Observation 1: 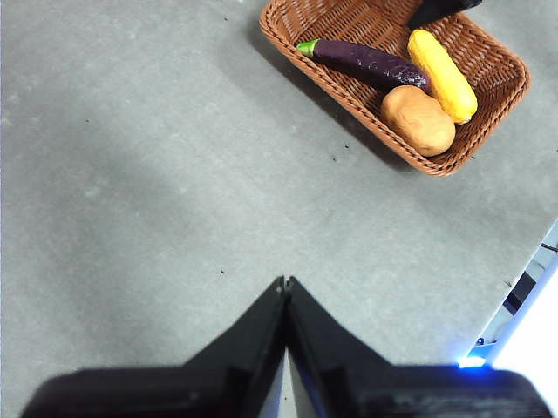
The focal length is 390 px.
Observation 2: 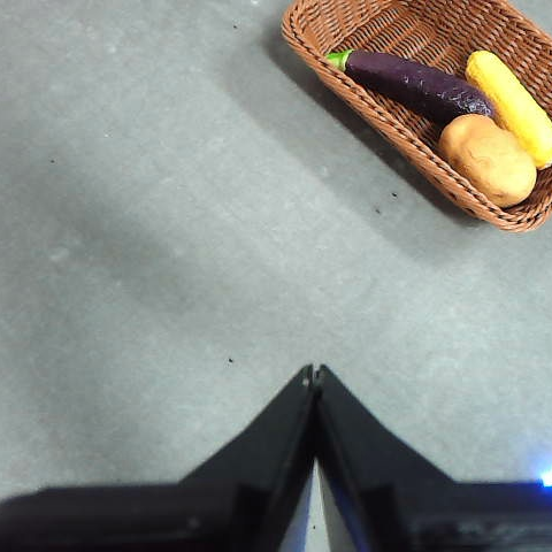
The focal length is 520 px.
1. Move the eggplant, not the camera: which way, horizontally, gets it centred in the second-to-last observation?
left
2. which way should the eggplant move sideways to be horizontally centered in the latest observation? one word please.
left
